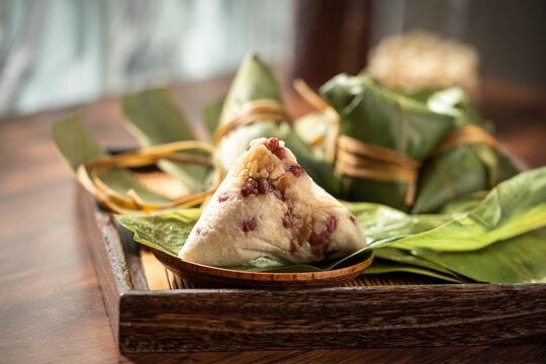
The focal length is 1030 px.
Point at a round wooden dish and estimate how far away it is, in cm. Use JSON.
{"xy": [259, 277], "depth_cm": 49.5}
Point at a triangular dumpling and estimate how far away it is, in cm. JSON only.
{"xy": [272, 214], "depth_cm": 52.0}
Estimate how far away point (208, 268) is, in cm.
49.9
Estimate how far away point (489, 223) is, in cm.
58.2
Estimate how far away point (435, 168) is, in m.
0.66
